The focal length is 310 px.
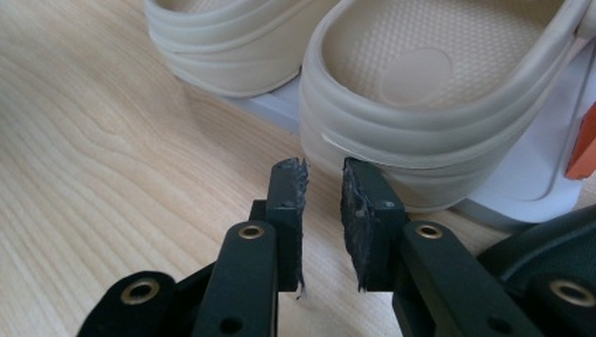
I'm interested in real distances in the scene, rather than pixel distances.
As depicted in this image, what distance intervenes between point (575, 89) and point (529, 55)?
0.356 ft

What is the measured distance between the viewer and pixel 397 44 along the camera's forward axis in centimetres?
11.9

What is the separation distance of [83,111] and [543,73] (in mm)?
241

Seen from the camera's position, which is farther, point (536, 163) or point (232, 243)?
point (536, 163)

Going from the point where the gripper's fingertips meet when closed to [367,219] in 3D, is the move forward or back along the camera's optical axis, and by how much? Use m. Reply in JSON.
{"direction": "back", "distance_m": 0.037}

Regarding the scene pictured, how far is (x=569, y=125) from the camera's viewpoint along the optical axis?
14.0 centimetres

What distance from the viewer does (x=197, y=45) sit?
0.465ft

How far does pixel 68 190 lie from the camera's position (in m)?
0.17

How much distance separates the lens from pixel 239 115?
0.600 ft

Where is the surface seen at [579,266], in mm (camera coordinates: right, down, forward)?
(91, 31, 98)

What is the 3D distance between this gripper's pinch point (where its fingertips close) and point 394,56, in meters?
0.06

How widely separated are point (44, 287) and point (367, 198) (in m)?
0.16

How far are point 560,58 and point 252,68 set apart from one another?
0.397ft

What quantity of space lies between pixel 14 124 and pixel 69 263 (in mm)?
124

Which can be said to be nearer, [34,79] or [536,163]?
[536,163]

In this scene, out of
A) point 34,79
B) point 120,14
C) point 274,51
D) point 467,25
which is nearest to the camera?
point 467,25

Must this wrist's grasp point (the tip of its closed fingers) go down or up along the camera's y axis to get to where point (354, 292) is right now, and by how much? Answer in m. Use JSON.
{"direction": "down", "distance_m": 0.045}

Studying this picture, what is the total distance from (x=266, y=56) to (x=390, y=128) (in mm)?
99

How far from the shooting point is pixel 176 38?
0.468ft

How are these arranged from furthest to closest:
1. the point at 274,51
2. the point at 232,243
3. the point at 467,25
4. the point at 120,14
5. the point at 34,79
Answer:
1. the point at 120,14
2. the point at 34,79
3. the point at 274,51
4. the point at 467,25
5. the point at 232,243

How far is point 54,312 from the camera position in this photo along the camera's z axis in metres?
0.14

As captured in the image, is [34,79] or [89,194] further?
[34,79]

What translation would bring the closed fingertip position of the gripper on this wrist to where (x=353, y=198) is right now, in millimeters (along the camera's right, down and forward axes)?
(7, 2, -26)

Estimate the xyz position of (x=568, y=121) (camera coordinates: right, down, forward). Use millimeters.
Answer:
(127, -22, 142)

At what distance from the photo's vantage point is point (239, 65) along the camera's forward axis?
0.15 metres

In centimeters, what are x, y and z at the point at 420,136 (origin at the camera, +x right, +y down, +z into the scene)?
(3.0, -0.8, 7.5)

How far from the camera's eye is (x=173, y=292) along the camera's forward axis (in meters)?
0.06
